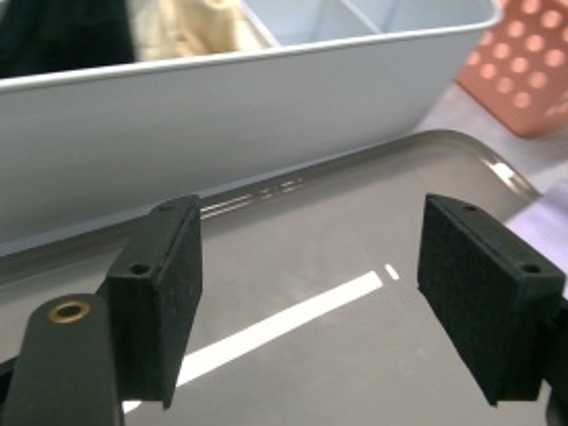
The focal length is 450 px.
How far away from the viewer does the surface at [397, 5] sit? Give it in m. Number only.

0.281

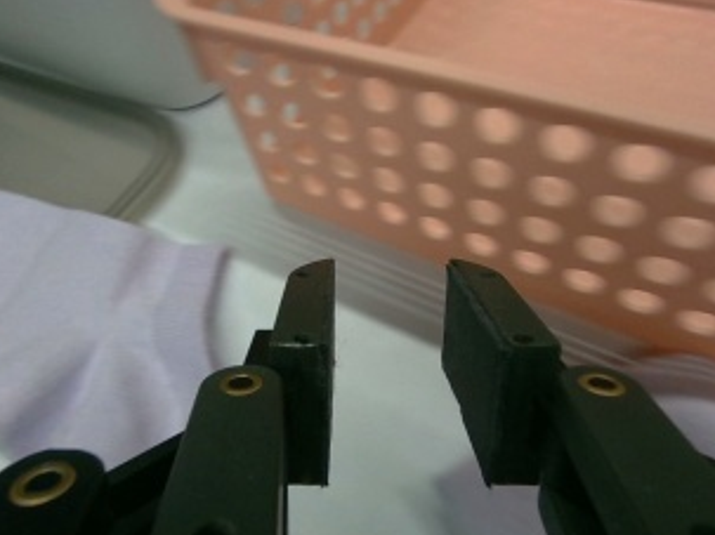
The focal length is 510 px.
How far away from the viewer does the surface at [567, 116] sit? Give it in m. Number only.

0.102

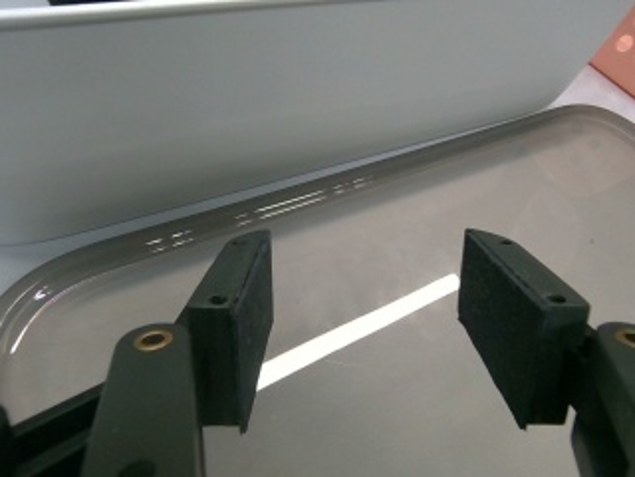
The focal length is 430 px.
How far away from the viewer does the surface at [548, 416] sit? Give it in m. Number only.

0.070

